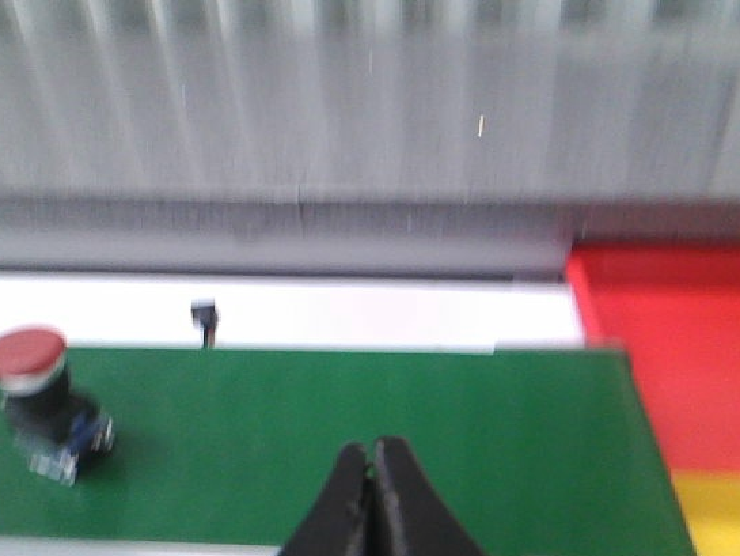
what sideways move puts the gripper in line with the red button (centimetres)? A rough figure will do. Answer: left 17 cm
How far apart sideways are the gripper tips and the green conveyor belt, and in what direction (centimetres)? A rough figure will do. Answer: right 8 cm
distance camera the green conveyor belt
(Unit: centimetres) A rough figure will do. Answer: 34 cm
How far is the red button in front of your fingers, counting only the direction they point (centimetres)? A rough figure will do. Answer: 19 cm
